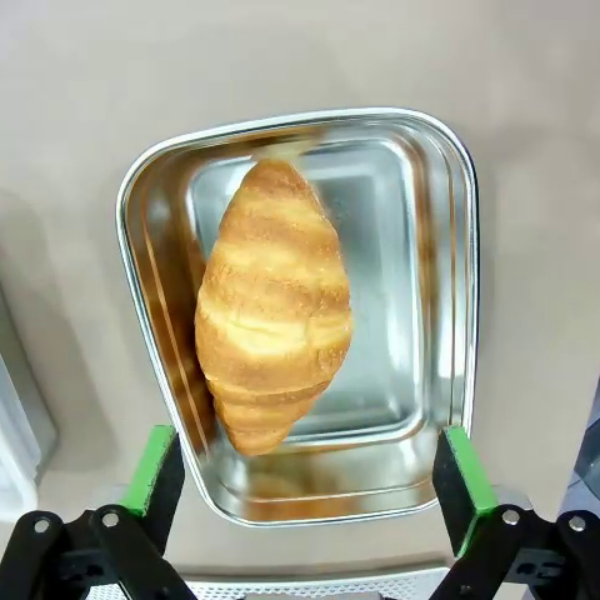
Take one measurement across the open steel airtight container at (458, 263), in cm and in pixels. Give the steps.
True size ≈ 12.7 cm
Edges: (144, 336), (478, 302)
Apparent size = √((478 - 144)² + (336 - 302)²) = 336 px
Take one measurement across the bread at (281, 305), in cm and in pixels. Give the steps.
True size ≈ 6.3 cm
Edges: (196, 310), (349, 302)
Apparent size = √((349 - 196)² + (310 - 302)²) = 153 px
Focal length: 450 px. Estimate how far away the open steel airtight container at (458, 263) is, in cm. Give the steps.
Distance = focal length · true size / apparent size = 450 · 12.7 / 336 = 17.0 cm
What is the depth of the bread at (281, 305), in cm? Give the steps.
Distance = focal length · true size / apparent size = 450 · 6.3 / 153 = 18.5 cm
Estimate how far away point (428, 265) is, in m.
0.198
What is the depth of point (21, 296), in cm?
22.3
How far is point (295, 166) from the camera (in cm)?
19.5
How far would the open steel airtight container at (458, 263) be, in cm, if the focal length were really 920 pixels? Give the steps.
Distance = focal length · true size / apparent size = 920 · 12.7 / 336 = 34.8 cm
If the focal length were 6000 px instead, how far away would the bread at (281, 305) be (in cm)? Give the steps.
Distance = focal length · true size / apparent size = 6000 · 6.3 / 153 = 247.1 cm
